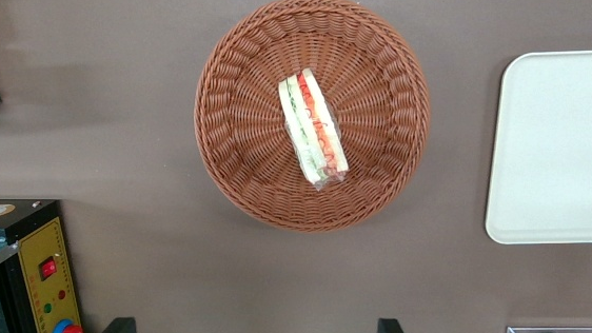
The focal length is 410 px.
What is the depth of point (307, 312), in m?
0.656
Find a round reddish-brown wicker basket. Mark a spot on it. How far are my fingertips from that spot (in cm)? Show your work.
Where the fingertips would meet: pixel (260, 325), depth ≈ 16.3 cm
Round reddish-brown wicker basket: pixel (366, 67), depth ≈ 52.3 cm
Ahead = object depth - fingertip depth = 52.3 - 16.3 = 36.0 cm
Right of the fingertips ≈ 10.9 cm
Down from the fingertips ≈ -21.4 cm
Straight-line distance = sqrt(ahead^2 + right^2 + down^2) = sqrt(36.0^2 + 10.9^2 + (-21.4)^2) = 43.3 cm
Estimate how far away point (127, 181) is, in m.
0.601
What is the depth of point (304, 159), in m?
0.460
